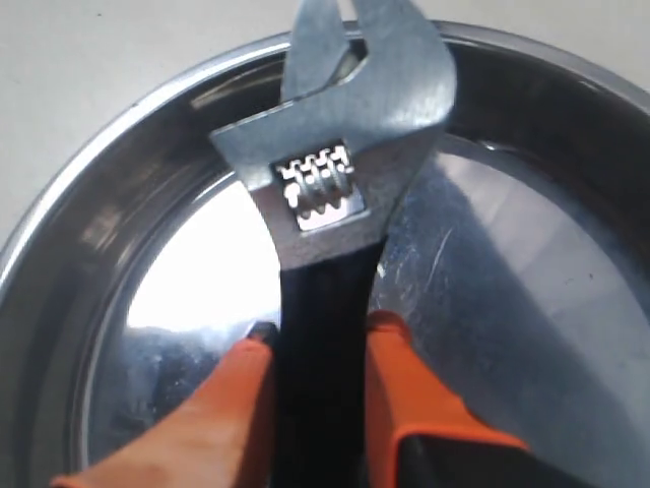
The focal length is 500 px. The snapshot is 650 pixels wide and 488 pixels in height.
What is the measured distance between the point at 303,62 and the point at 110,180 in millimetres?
91

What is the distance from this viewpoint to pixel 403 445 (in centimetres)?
7.7

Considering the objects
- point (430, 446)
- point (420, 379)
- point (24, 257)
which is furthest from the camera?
point (24, 257)

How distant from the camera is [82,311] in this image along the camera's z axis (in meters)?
0.16

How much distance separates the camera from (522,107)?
0.17m

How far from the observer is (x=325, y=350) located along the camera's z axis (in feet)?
0.36

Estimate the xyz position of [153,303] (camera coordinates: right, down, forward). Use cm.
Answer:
(-5.9, 2.4, 17.2)

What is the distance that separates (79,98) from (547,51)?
18.3cm

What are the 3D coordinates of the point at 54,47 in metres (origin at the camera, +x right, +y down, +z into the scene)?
(-0.124, -0.083, 0.231)

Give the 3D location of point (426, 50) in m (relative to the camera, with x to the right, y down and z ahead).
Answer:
(0.017, -0.033, 0.093)

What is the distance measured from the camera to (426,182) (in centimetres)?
18.3

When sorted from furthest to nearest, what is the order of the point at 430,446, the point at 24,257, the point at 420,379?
the point at 24,257
the point at 420,379
the point at 430,446

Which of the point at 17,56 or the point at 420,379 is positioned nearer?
the point at 420,379

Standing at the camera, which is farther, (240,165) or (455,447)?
(240,165)

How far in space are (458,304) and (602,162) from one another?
63mm

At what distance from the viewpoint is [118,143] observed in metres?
0.15

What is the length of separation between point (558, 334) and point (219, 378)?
0.377 feet

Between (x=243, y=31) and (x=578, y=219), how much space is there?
153 millimetres

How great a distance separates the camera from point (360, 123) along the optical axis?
0.10 m

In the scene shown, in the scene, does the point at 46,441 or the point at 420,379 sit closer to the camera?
the point at 420,379

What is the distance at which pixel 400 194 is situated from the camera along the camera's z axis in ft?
0.33

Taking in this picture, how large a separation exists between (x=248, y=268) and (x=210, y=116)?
2.04 inches

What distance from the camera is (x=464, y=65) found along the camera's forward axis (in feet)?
0.53
